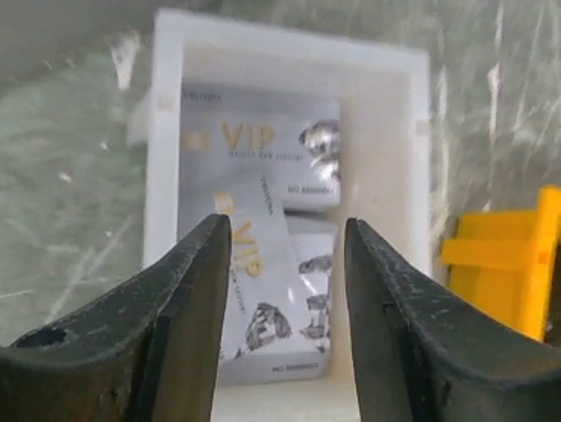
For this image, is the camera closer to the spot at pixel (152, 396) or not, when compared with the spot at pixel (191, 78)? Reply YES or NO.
YES
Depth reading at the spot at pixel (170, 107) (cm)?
21.7
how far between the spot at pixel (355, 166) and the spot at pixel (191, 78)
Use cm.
9.3
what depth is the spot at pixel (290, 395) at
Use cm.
28.9
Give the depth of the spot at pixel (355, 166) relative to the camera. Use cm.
30.0
